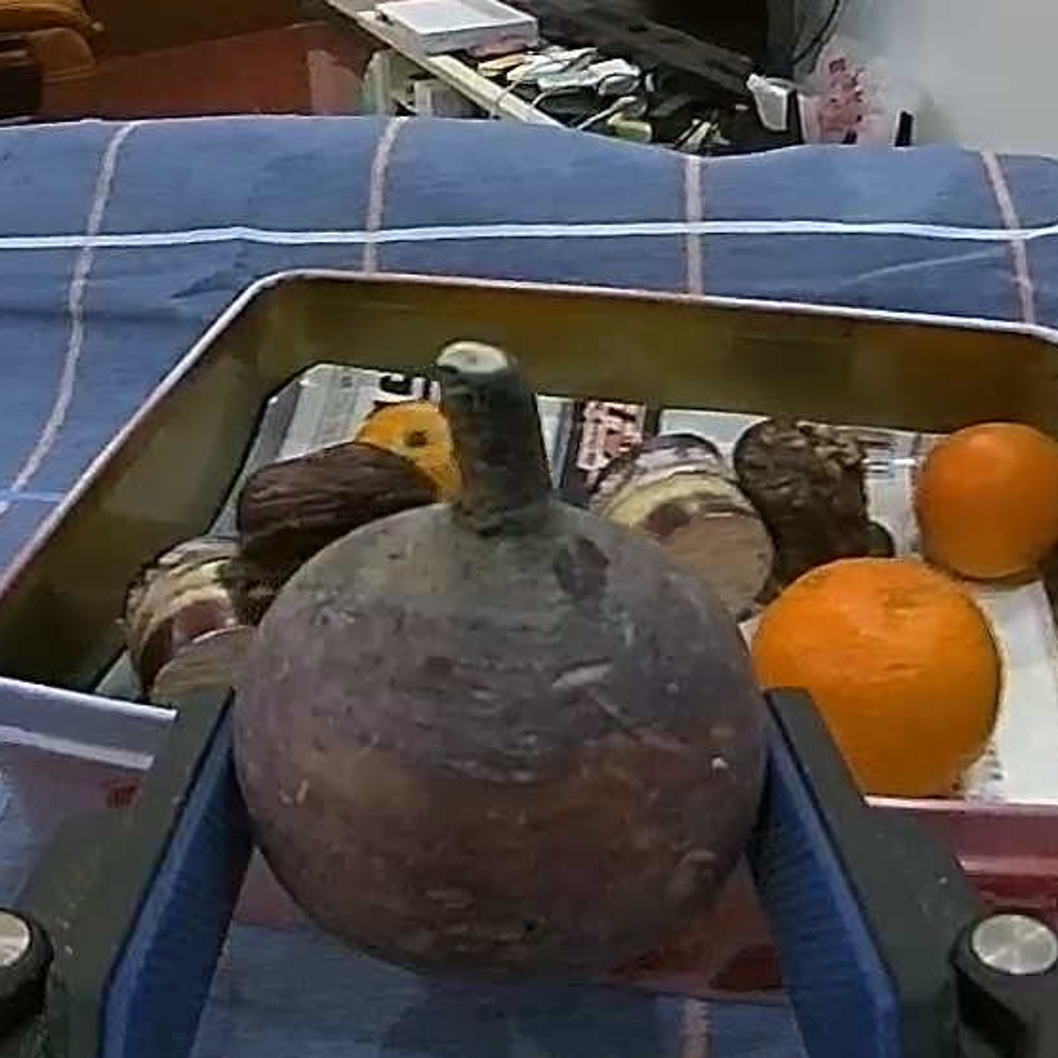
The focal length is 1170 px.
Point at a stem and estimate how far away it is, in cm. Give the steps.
Position in the image: (492, 412)
Edge pixels: (481, 343), (508, 530)
Size in pixels = √((508 - 481)² + (530 - 343)²) = 189 px
Actual size ≈ 1.6 cm
Distance = focal length × actual size / size in pixels = 1170 × 1.6 / 189 = 9.9 cm
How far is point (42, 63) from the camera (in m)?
3.08
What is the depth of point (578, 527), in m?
0.10
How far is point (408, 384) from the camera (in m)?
0.30
